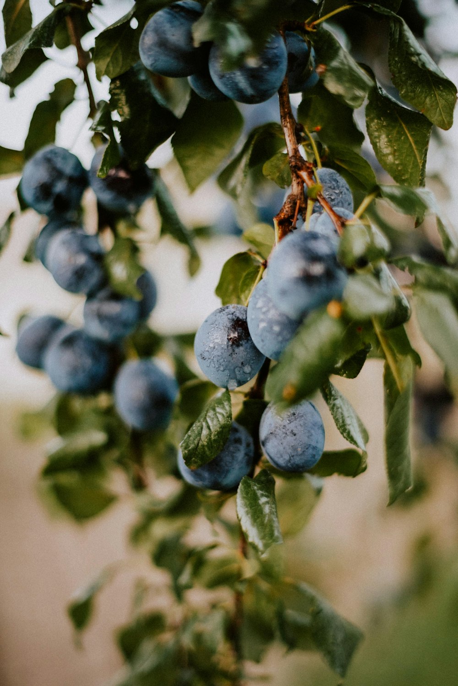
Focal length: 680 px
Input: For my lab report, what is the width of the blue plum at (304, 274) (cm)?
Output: Around 3.0 centimetres
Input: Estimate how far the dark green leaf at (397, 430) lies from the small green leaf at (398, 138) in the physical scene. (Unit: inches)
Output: Around 5.2 inches
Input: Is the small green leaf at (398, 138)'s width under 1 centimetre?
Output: No
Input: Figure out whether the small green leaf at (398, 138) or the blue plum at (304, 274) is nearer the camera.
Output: The blue plum
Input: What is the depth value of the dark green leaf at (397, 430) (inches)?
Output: Around 9.6 inches
